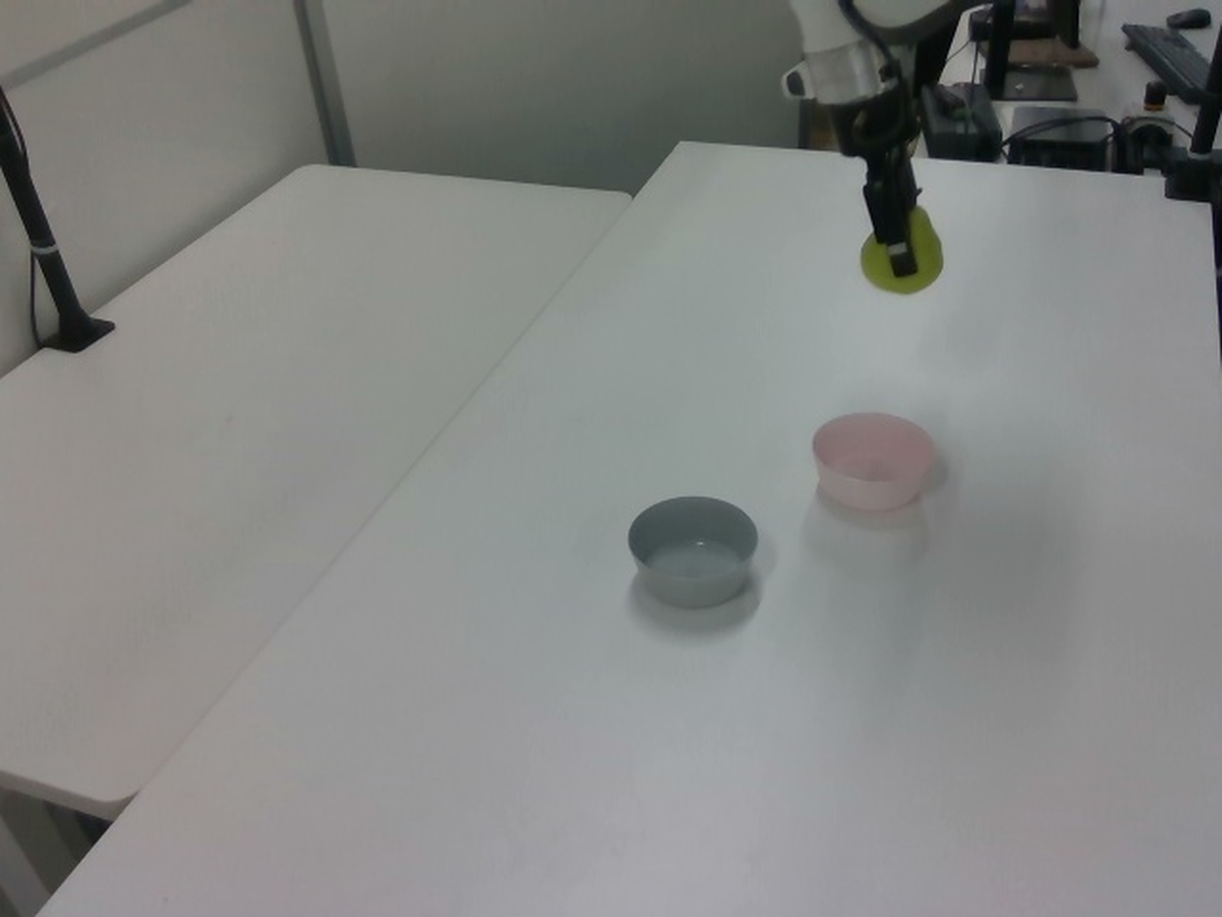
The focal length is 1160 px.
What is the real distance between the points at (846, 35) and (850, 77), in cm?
3.6
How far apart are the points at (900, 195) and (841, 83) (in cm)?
12.3
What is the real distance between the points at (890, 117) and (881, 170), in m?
0.048
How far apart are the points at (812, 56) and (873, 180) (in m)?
0.124
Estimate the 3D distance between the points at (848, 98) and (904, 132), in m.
0.062
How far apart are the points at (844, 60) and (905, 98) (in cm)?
7.2
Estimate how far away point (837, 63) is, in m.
1.020
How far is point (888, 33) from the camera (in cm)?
90.5
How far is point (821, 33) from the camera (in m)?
1.015
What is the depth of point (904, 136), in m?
1.052
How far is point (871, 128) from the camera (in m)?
1.047
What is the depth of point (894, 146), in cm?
105.3
